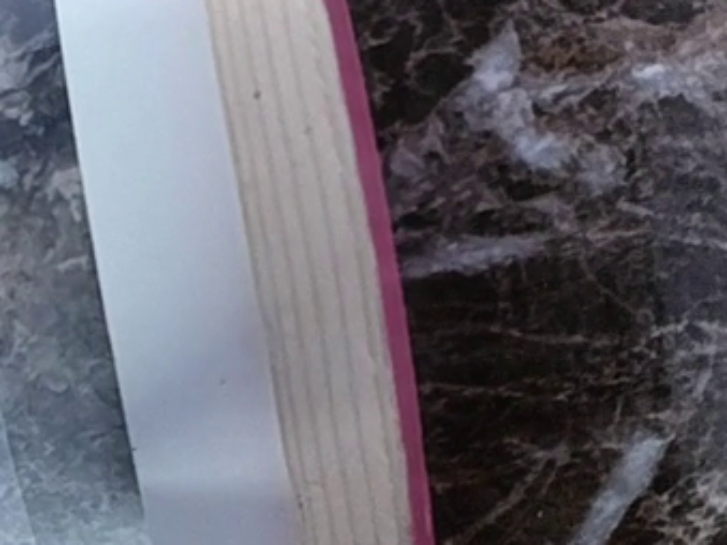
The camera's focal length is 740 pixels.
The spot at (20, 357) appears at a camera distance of 11.2 centimeters.
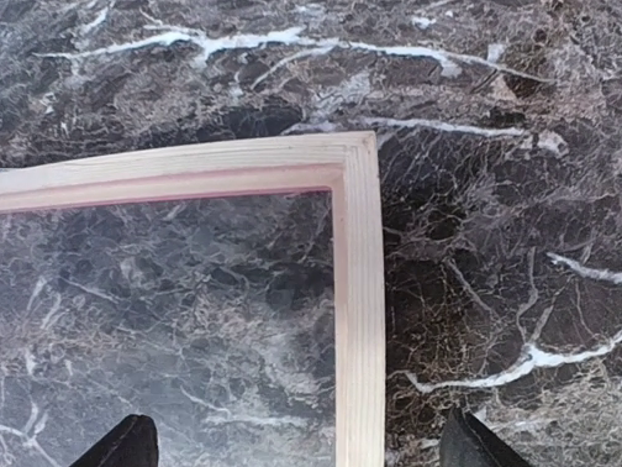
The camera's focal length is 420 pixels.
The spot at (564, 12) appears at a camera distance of 19.3 centimeters.
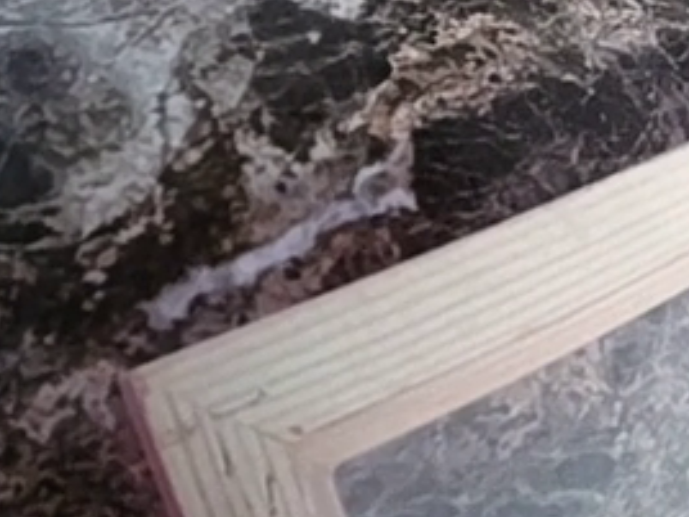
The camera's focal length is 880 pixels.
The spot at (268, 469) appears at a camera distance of 11.0 centimeters.
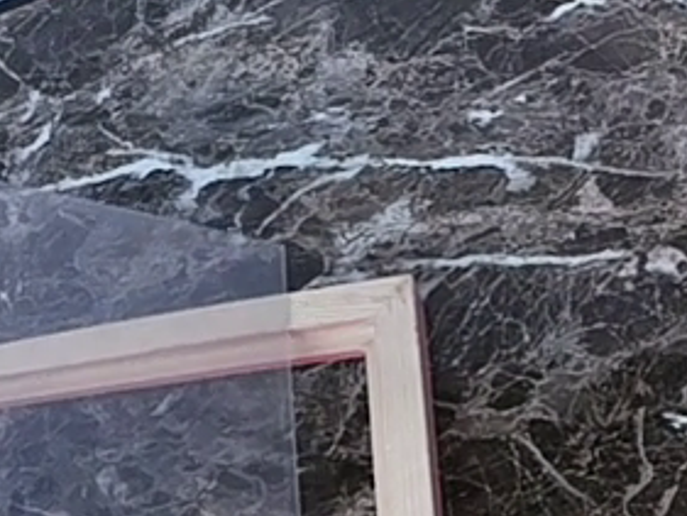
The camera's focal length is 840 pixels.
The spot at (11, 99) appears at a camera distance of 40.4 centimeters.
